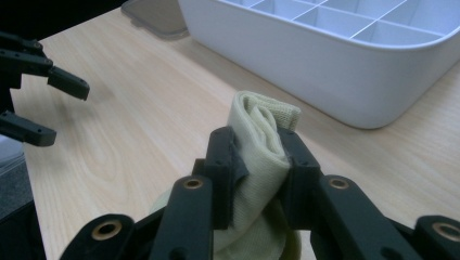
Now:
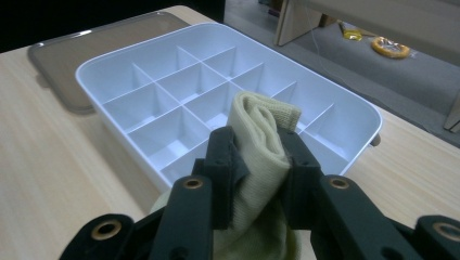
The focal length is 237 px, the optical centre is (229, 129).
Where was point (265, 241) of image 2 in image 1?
moved
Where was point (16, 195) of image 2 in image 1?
[133, 96]
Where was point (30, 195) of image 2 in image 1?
[144, 95]
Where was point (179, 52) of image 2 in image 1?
out of view
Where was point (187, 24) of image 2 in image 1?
out of view
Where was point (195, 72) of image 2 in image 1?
out of view
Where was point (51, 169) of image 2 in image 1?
[156, 77]
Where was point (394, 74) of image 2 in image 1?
out of view
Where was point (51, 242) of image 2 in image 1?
[168, 123]
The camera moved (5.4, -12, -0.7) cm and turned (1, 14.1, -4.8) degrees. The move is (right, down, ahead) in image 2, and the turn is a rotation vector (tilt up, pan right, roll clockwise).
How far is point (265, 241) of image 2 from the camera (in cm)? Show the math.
Match in image 1: it moved, so can't triangulate
Depth ≈ 9.2 cm
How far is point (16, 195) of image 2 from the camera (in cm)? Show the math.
Match in image 1: (133, 96)
Lens distortion: small
Without the rotation = (133, 96) rotated by (-1, -14.1, 4.8) degrees = (60, 84)
Disparity in y = 84 − 195 = -111 px
Pixels from centre = 84 − 129 = -45 px
Depth = (focal length × move down − pixels from centre × move ahead) ÷ disparity = (237 × (-12) − (-45) × (-0.7)) ÷ (-111) = (-2844 − 31.5) ÷ (-111) = -2875.5 ÷ (-111) = 25.9 cm
